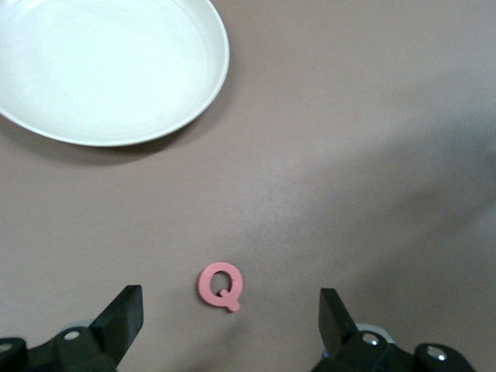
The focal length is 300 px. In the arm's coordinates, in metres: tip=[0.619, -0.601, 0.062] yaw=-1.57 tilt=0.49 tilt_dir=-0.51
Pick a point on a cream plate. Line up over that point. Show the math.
Cream plate: pixel (108, 70)
Going straight down, the gripper lands at: (215, 300)
Gap right in the picture ~ -0.099 m
Gap up in the picture ~ 0.190 m
Picture right, in the arm's axes = (cos(yaw), sin(yaw)) = (cos(-1.57), sin(-1.57)) = (0.001, -1.000)
Picture up, in the arm's axes = (-sin(yaw), cos(yaw)) = (1.000, 0.001)
Move = gap right * picture right + gap up * picture up = -0.099 * (0.001, -1.000) + 0.190 * (1.000, 0.001) = (0.190, 0.099) m
Target = tip + move = (0.619, -0.601) + (0.190, 0.099) = (0.809, -0.502) m
Distance to move = sqrt(0.190**2 + 0.099**2) = 0.214 m
Lined up to begin with (within 0.02 m)? 0.214 >= 0.02, so no
